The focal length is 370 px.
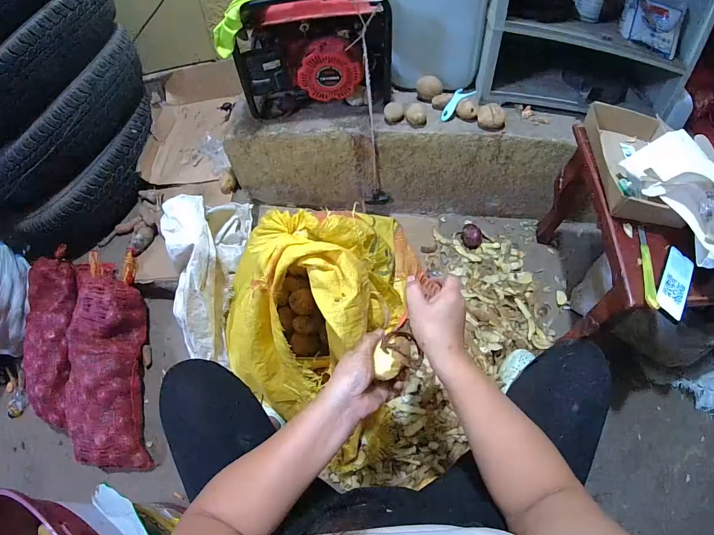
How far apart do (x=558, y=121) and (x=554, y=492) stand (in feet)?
2.856

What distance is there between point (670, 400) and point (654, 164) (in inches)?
27.44

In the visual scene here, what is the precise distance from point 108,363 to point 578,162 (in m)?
1.316

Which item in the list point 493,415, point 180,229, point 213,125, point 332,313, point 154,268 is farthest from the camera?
point 213,125

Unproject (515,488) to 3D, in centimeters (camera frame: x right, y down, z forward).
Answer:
(15.5, 22.7, 30.1)

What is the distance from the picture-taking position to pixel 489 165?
2.951ft

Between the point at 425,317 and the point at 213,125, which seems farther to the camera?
the point at 213,125

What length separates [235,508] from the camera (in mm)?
295

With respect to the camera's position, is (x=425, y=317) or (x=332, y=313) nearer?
(x=425, y=317)

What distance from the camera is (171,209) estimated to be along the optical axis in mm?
762

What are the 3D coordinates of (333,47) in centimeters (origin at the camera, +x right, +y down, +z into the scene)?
(-6.1, -49.6, 73.3)

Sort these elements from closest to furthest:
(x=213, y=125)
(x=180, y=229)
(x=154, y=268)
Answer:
(x=180, y=229) < (x=154, y=268) < (x=213, y=125)

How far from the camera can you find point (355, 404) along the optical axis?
1.259 ft

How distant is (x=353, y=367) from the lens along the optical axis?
1.296 ft

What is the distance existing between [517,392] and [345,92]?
2.459ft

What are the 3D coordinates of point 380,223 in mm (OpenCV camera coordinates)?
(50, -95, 791)

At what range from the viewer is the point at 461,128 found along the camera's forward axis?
2.702 feet

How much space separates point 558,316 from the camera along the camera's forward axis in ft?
2.994

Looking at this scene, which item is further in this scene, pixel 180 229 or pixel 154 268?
pixel 154 268

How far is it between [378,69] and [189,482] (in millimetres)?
913

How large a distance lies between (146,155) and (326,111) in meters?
0.630

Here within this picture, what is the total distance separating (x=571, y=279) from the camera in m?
0.973

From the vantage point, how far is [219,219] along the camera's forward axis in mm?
890
